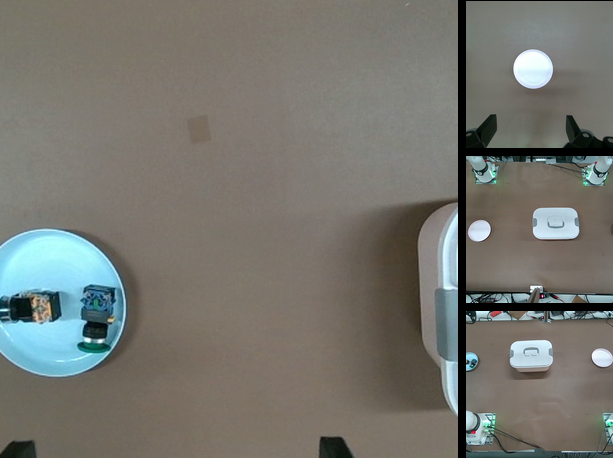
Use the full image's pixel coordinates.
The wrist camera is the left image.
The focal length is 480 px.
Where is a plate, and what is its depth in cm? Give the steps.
Location: (47, 263)
Opposite edges: (2, 353), (103, 252)
Size in the image = sqrt((103 - 2)^2 + (353 - 252)^2) = 143 px
Real size: about 18.4 cm
Distance = focal length * real size / size in the image = 480 * 18.4 / 143 = 61.8 cm
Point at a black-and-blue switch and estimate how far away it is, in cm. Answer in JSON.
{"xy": [99, 316], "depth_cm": 56.6}
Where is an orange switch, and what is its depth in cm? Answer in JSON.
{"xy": [30, 309], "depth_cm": 56.6}
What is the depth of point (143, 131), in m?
0.560
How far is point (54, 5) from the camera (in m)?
0.543
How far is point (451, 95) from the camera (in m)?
0.532
